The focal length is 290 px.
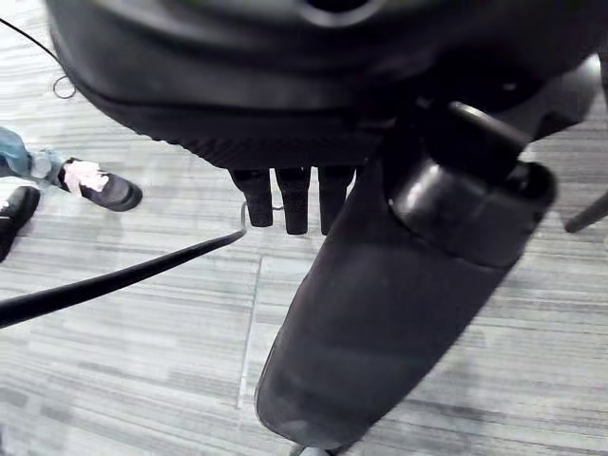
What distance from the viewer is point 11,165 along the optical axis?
2.255 ft

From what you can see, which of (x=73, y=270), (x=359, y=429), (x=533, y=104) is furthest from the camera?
(x=73, y=270)

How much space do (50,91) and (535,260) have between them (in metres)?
1.585

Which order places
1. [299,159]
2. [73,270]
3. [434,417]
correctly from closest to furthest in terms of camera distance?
[299,159] → [434,417] → [73,270]

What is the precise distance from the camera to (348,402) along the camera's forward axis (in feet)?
0.301

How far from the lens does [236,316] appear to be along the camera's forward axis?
25.40 inches

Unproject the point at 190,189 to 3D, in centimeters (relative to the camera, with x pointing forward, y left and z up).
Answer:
(76.8, 34.1, 13.7)

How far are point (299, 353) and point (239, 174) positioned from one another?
0.072 metres

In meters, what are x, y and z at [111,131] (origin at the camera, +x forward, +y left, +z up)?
(0.895, 0.645, 0.341)

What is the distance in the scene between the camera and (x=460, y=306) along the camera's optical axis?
0.219ft

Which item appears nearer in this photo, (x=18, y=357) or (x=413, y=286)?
(x=413, y=286)

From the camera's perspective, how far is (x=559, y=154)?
24.08 inches

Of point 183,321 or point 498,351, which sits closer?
point 498,351

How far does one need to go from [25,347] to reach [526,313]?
116.1cm

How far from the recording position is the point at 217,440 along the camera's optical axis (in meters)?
0.585

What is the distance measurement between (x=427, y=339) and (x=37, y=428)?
3.252ft

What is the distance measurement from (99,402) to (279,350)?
0.799 meters

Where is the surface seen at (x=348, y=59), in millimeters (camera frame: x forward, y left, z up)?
(45, -5, 28)

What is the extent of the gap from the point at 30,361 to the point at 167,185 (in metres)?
0.552

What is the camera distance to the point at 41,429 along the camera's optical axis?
65.4 centimetres

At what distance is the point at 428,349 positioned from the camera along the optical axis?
0.073m

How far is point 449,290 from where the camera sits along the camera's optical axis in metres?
0.065

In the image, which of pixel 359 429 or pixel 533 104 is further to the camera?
pixel 359 429
